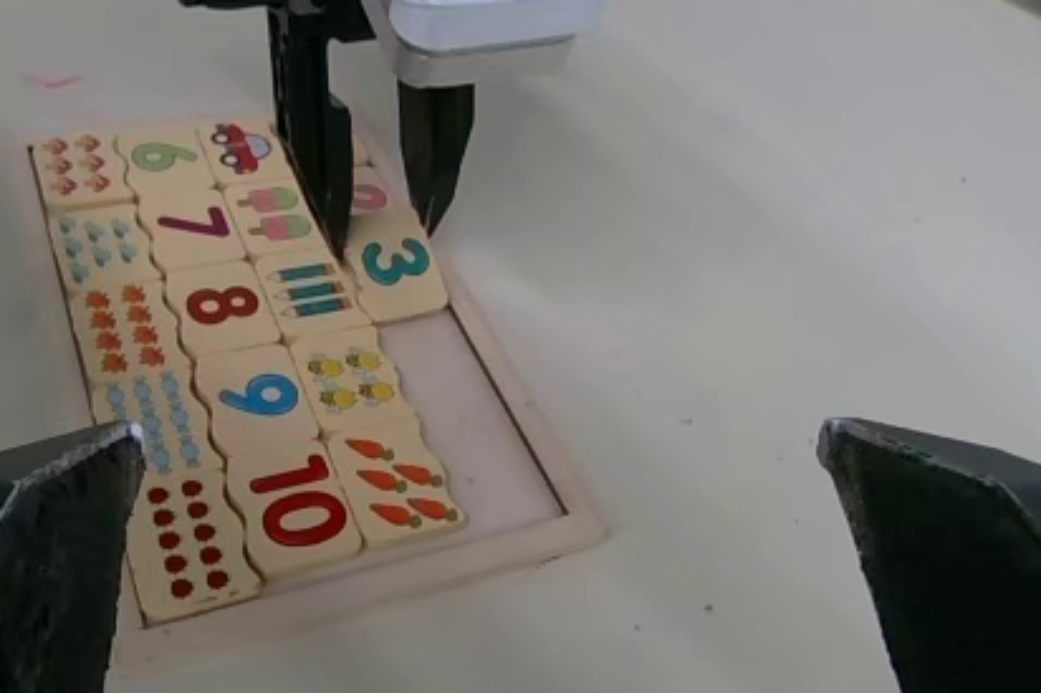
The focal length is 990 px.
From the number tile at (284, 486), in which camera directions and by how much does the puzzle board at (352, 453) lie? Left/right, up/down, forward/back please. I need it in cm. Count right and down and forward as positive.
(1.7, -0.8, 1.1)
Is the number tile less than 1 centimeter wide?
No
